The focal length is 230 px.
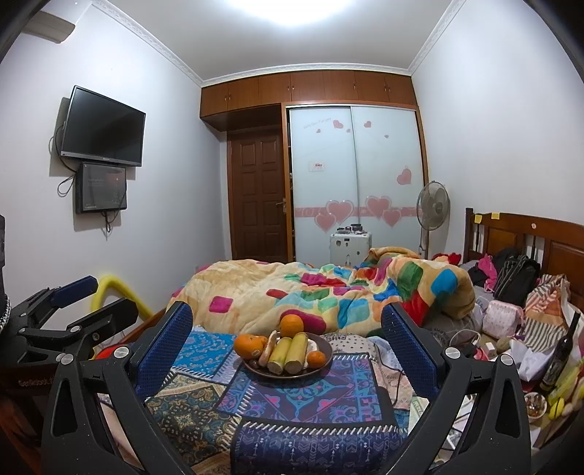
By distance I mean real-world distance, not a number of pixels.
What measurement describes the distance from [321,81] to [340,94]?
270 mm

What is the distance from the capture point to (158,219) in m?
1.711

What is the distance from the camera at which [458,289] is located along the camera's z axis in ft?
1.958

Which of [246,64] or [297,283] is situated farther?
[246,64]

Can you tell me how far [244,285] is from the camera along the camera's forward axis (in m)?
1.010

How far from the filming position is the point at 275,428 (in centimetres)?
25.4

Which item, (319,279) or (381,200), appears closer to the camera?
(319,279)

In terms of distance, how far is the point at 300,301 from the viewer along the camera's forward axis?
81.5 cm

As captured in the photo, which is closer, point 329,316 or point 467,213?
point 329,316

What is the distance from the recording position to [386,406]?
274mm

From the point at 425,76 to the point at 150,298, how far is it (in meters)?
3.329

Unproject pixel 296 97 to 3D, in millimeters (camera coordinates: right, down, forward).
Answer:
(125, -1577, 2090)

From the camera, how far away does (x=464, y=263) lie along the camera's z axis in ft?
4.418

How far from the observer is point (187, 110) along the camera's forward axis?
6.605ft

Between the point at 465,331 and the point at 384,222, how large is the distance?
1.709m

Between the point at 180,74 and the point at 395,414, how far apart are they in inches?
112.62

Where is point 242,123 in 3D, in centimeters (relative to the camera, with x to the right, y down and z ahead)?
(-56.0, -156.1, 265.1)

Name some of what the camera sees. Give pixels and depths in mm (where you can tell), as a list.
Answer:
- wall television (102, 126)
- standing fan (433, 205): 1593 mm
- heart-stickered wardrobe (354, 183): 2189 mm
- patchwork quilt (329, 292): 917 mm
